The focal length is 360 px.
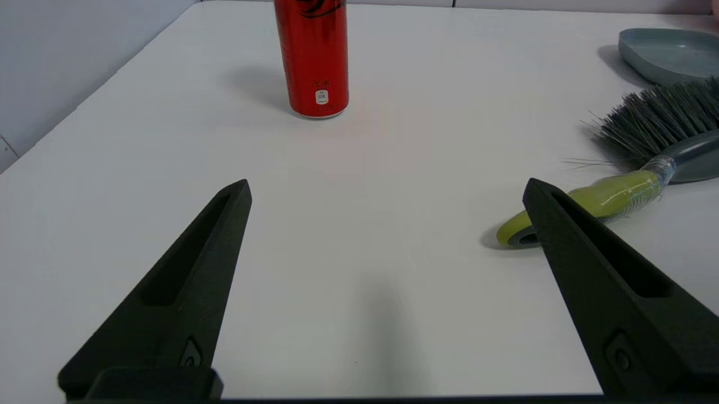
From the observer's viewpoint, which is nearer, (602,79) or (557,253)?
(557,253)

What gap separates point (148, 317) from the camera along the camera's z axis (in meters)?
0.069

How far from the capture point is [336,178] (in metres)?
0.277

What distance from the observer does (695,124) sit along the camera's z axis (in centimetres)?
26.8

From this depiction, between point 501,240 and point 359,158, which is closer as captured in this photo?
point 501,240

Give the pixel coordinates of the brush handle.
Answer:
(600, 198)

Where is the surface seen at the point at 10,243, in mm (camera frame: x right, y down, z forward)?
(-224, 23, 228)

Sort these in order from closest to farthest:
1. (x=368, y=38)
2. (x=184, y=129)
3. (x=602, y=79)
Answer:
1. (x=184, y=129)
2. (x=602, y=79)
3. (x=368, y=38)

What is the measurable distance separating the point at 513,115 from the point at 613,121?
0.082m

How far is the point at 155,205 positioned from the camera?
0.254 metres

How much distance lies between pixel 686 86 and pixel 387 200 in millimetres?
265

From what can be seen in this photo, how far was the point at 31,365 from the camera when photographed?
174mm

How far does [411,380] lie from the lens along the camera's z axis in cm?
17.2

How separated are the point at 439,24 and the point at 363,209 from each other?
15.79 inches

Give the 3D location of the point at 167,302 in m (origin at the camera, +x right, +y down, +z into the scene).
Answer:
(-0.043, 0.021, 0.079)

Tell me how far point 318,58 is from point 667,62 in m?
0.421

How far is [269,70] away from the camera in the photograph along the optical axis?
0.410 metres

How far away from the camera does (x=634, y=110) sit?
0.287m
